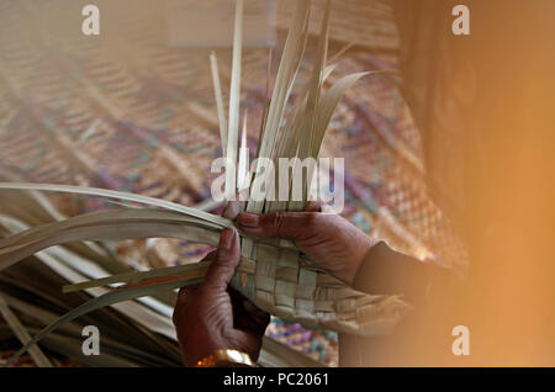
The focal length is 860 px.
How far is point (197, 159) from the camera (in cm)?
111.9
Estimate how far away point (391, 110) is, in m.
1.140
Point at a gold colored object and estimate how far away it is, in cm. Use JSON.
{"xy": [225, 359], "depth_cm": 93.8}
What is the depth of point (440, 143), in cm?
108.0
